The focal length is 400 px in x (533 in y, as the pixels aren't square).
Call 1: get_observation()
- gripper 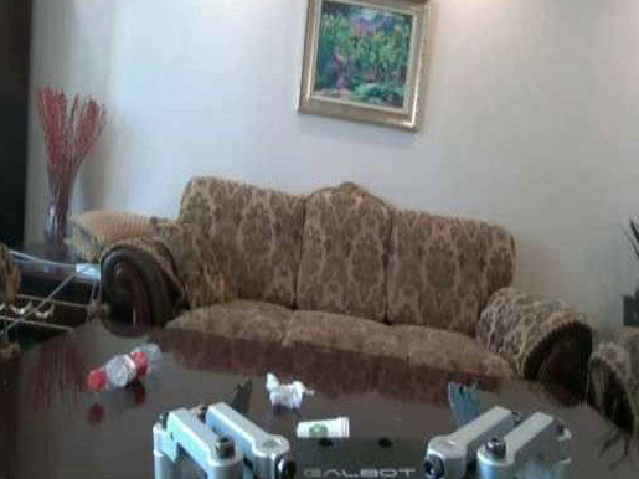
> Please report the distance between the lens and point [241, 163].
2.85 metres
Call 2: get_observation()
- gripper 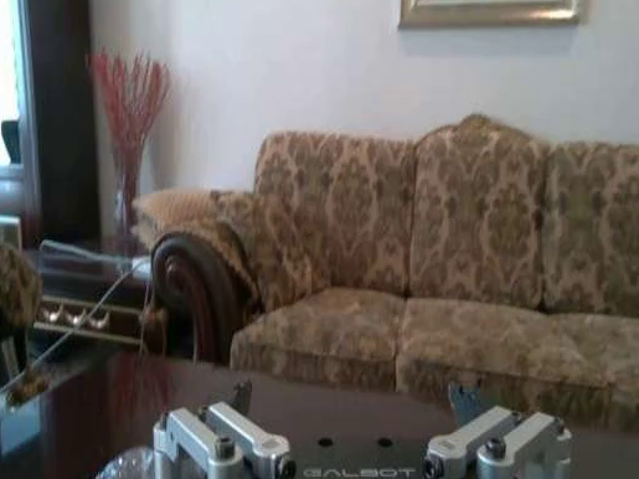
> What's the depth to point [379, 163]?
1.87 metres
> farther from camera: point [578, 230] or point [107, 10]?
point [107, 10]
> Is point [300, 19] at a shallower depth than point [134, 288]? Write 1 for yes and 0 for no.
0
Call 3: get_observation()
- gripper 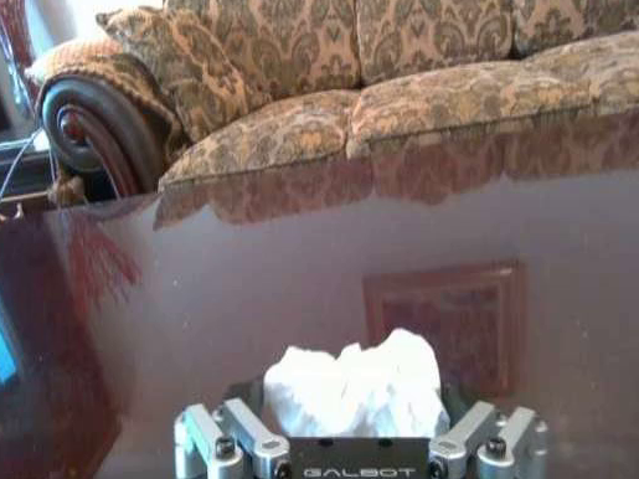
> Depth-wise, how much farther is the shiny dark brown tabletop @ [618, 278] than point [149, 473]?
0.06 metres
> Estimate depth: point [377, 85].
1.47 metres
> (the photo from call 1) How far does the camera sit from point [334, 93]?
2.83 metres
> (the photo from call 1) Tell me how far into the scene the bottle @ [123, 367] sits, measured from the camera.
0.96 metres
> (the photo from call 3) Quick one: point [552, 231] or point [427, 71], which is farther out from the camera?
point [427, 71]
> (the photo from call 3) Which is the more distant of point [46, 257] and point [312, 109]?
point [312, 109]
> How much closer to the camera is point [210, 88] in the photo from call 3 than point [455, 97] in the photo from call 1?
1.52 metres
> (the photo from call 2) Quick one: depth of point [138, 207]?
2.00 metres
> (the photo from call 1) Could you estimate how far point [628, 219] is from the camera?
2.81 metres
